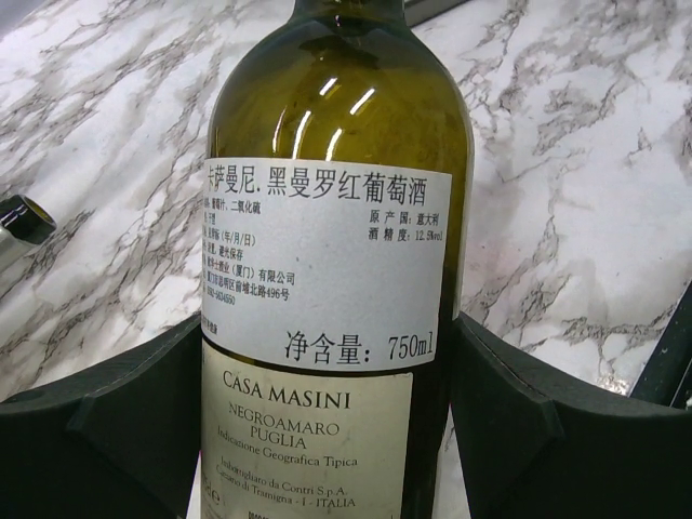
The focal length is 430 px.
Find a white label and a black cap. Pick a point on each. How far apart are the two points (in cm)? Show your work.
White label: at (322, 256), depth ≈ 9.1 cm
Black cap: at (27, 222), depth ≈ 22.9 cm
Gap across the image ≈ 17.2 cm
Depth gap = 22.9 - 9.1 = 13.8 cm
Straight-line distance = √(gap across the image² + depth gap²) = √(17.2² + 13.8²) = 22.1 cm
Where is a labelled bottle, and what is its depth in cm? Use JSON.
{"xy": [337, 164], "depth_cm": 8.7}
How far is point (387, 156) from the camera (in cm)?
9.1
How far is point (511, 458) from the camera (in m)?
0.08
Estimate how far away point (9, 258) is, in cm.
23.1
